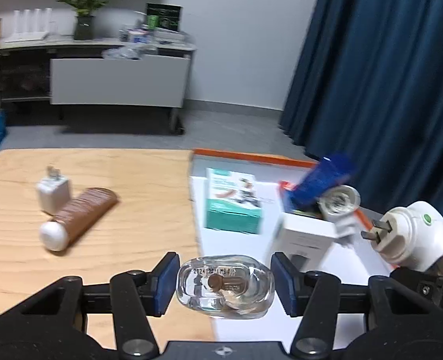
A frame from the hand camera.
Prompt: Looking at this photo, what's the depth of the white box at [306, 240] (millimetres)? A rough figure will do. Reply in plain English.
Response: The distance between the lens and the white box at [306, 240] is 281 mm.

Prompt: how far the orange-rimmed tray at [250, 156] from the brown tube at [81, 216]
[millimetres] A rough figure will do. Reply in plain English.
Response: Between the orange-rimmed tray at [250, 156] and the brown tube at [81, 216], the distance is 267 mm.

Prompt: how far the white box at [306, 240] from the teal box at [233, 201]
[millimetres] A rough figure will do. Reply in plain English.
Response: The actual distance between the white box at [306, 240] and the teal box at [233, 201] is close to 118 mm.

